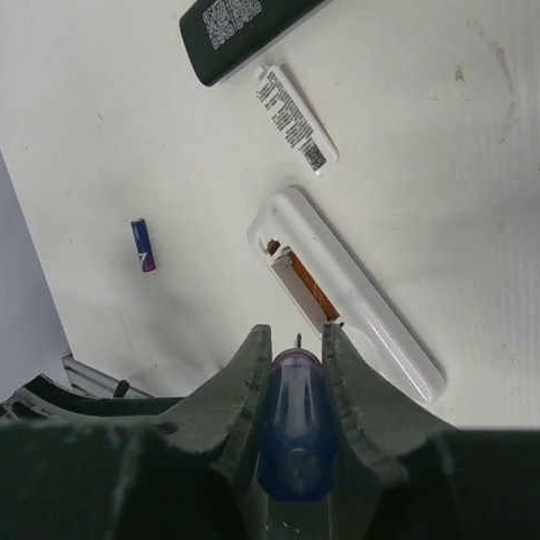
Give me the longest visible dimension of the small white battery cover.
It comes to about 58 mm.

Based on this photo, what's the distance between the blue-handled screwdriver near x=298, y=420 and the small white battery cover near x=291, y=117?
Straight line: 181 mm.

